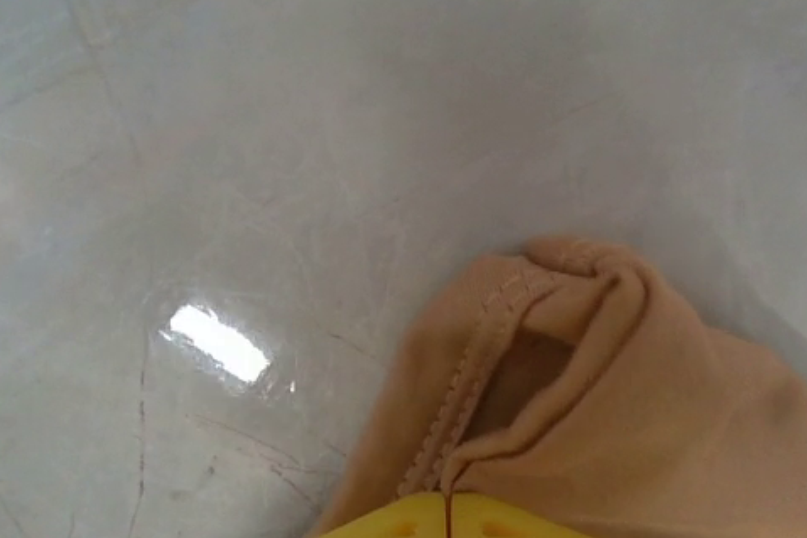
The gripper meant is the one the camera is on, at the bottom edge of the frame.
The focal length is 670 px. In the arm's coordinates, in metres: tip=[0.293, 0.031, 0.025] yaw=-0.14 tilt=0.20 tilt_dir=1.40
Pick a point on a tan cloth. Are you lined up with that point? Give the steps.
Tan cloth: at (557, 387)
Where the gripper would land: (449, 493)
Gap right in the image ≈ 0.015 m
Gap up in the image ≈ 0.020 m
Image right, in the arm's axes = (cos(yaw), sin(yaw)) = (cos(-0.14), sin(-0.14)) = (0.990, -0.140)
Image up, in the arm's axes = (-sin(yaw), cos(yaw)) = (0.140, 0.990)
Move = gap right × image right + gap up × image up = 0.015 × (0.990, -0.140) + 0.020 × (0.140, 0.990) = (0.018, 0.018) m
New position = tip + move = (0.293, 0.031) + (0.018, 0.018) = (0.311, 0.049) m
Distance to move = √(0.018² + 0.018²) = 0.025 m
Lined up (within 0.02 m)? 0.025 ≥ 0.02, so no
